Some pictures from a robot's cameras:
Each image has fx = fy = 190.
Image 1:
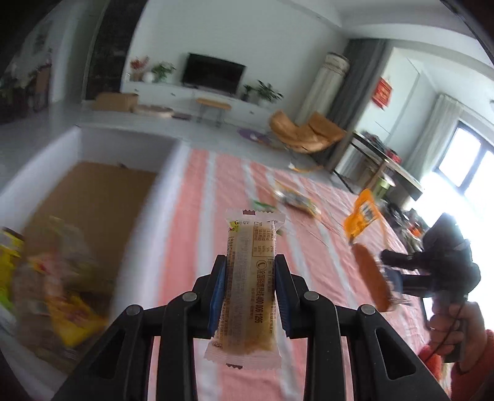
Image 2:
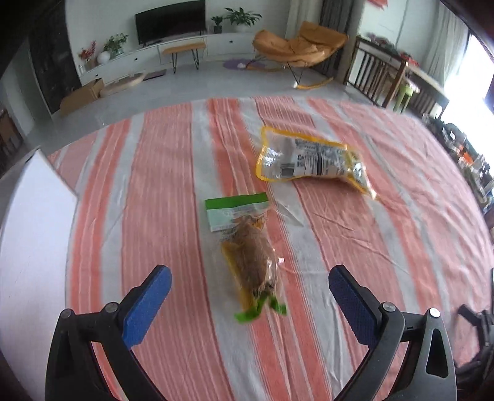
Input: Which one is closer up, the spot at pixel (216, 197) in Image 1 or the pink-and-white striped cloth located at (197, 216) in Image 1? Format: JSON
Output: {"answer": "pink-and-white striped cloth located at (197, 216) in Image 1"}
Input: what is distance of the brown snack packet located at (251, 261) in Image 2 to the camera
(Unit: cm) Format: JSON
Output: {"answer_cm": 14.7}
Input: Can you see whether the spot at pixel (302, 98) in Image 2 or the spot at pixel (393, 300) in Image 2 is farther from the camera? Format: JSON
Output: {"answer": "spot at pixel (302, 98) in Image 2"}
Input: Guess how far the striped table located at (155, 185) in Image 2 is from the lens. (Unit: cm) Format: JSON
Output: {"answer_cm": 20.0}
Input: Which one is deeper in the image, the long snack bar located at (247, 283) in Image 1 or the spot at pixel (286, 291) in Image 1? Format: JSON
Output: {"answer": "long snack bar located at (247, 283) in Image 1"}
